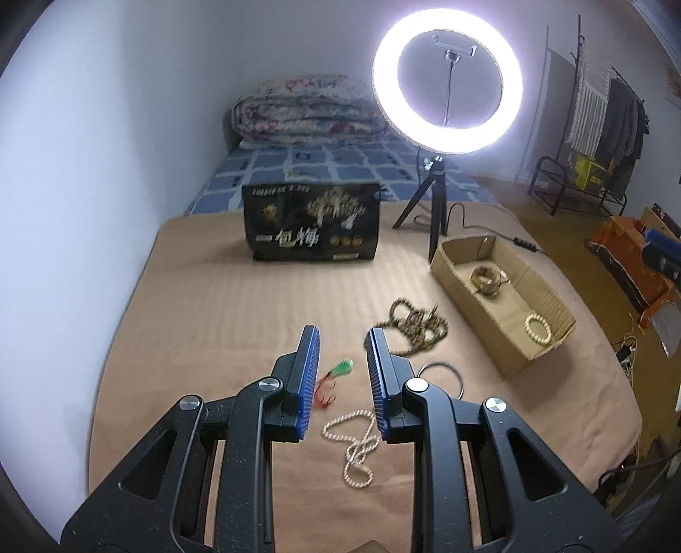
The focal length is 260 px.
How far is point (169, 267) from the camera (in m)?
0.452
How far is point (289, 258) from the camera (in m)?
0.479
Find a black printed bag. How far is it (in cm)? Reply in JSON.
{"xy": [310, 221], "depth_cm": 44.8}
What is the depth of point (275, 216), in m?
0.437
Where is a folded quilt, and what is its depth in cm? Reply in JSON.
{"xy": [306, 111], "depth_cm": 98.5}
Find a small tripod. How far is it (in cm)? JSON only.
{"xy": [436, 202], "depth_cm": 46.4}
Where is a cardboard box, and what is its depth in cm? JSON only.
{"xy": [531, 349], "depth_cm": 33.4}
